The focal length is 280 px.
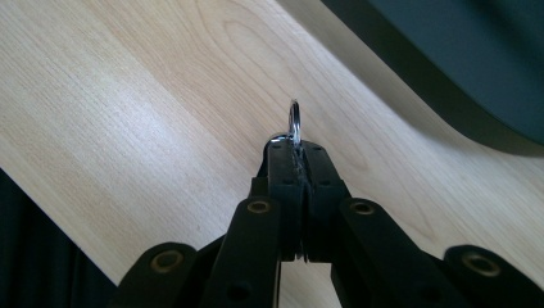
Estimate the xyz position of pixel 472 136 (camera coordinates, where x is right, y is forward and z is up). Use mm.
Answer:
(99, 137, 8)

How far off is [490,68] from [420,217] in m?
0.082

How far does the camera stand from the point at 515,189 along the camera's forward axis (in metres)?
0.140

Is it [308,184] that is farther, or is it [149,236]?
[149,236]

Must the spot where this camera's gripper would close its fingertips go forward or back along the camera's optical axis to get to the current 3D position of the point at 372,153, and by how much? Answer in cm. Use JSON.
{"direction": "forward", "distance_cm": 2.9}

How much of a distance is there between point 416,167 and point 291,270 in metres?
0.082

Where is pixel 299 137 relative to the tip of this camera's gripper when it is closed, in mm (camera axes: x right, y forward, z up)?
(4, 20, 14)

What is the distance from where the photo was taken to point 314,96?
14.3 cm

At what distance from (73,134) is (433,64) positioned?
0.576ft

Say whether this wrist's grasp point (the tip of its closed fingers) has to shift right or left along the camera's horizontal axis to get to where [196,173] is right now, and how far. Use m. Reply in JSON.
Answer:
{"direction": "left", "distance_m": 0.047}

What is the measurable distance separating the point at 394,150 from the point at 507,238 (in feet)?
0.235

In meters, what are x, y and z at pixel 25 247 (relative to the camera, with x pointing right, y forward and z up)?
(-0.164, 0.184, -0.062)

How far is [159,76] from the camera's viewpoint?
145 mm

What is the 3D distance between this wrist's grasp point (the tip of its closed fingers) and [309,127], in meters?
0.038

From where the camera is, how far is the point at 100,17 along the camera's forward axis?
5.76 inches

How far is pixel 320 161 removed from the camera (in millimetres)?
95

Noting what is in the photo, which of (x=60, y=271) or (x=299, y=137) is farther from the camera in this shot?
(x=60, y=271)

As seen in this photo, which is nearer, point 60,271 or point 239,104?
point 239,104

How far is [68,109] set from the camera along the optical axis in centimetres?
14.7

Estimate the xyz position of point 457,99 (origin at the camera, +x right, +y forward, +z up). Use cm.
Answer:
(8.0, 11.9, 2.3)

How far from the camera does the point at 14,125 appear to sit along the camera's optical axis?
0.486 feet

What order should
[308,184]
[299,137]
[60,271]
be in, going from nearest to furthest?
[308,184] < [299,137] < [60,271]

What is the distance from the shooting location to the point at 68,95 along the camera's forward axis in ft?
0.482

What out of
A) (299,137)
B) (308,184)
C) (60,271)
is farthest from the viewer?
(60,271)

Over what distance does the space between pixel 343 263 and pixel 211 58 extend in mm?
118

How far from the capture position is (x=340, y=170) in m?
0.142

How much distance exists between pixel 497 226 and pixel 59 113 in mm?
234
